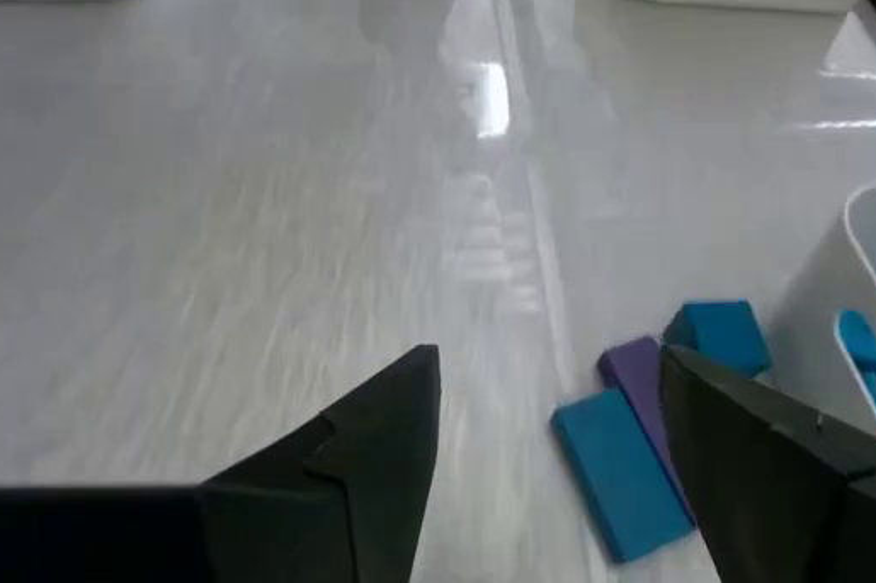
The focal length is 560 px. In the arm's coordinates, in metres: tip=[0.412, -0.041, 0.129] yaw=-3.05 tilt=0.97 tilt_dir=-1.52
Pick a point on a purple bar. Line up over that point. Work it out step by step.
Purple bar: pixel (640, 384)
Going straight down, the gripper lands at: (498, 514)
Offset right in the picture ≈ 0.059 m
Offset up in the picture ≈ 0.048 m
Picture right, in the arm's axes = (cos(yaw), sin(yaw)) = (cos(-3.05), sin(-3.05)) = (-0.996, -0.091)
Picture up, in the arm's axes = (-sin(yaw), cos(yaw)) = (0.091, -0.996)
Move = offset right × picture right + offset up × picture up = 0.059 × (-0.996, -0.091) + 0.048 × (0.091, -0.996) = (-0.054, -0.053) m
Target = tip + move = (0.412, -0.041) + (-0.054, -0.053) = (0.358, -0.094) m
Distance to move = √((-0.054)² + (-0.053)²) = 0.076 m
Lined up before moving (within 0.02 m)? 0.076 ≥ 0.02, so no
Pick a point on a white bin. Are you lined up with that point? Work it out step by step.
White bin: pixel (834, 303)
Going straight down, the gripper lands at: (498, 514)
Offset right in the picture ≈ 0.120 m
Offset up in the picture ≈ 0.060 m
Picture right, in the arm's axes = (cos(yaw), sin(yaw)) = (cos(-3.05), sin(-3.05)) = (-0.996, -0.091)
Picture up, in the arm's axes = (-sin(yaw), cos(yaw)) = (0.091, -0.996)
Move = offset right × picture right + offset up × picture up = 0.120 × (-0.996, -0.091) + 0.060 × (0.091, -0.996) = (-0.114, -0.071) m
Target = tip + move = (0.412, -0.041) + (-0.114, -0.071) = (0.298, -0.112) m
Distance to move = √((-0.114)² + (-0.071)²) = 0.134 m
Lined up (within 0.02 m)? 0.134 ≥ 0.02, so no
